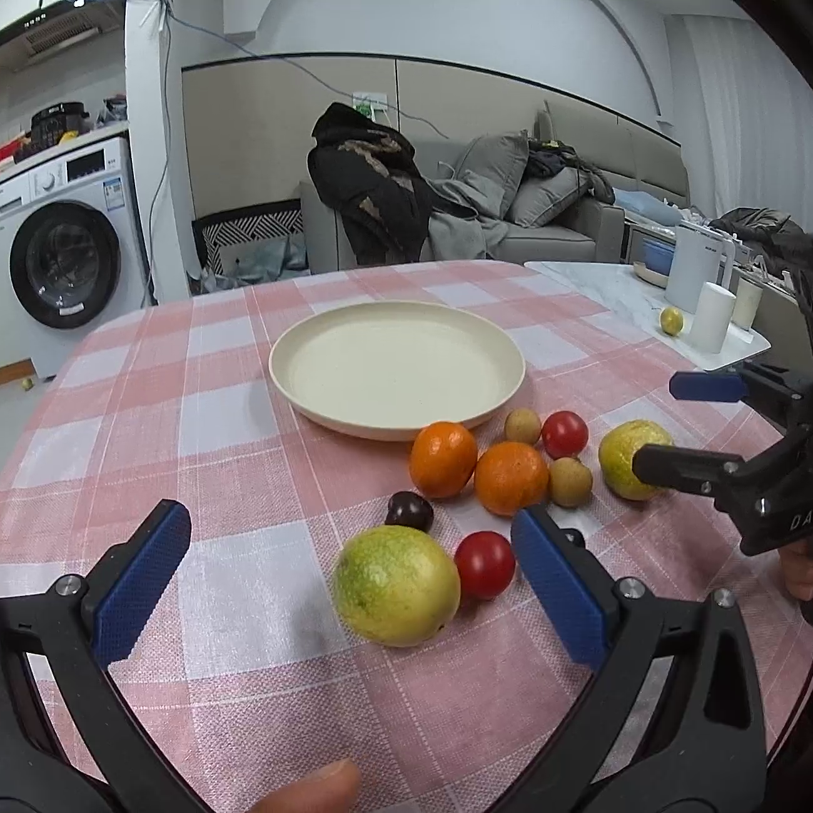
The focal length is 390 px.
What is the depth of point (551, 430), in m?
0.255
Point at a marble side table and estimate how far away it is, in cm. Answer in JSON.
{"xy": [641, 300], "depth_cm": 86.2}
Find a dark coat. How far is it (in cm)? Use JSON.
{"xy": [378, 187], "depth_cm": 120.6}
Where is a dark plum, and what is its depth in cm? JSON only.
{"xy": [409, 510], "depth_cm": 21.0}
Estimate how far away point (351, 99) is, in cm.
182.9
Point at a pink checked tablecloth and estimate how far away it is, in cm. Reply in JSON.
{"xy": [211, 625], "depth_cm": 17.1}
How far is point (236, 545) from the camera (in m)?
0.218
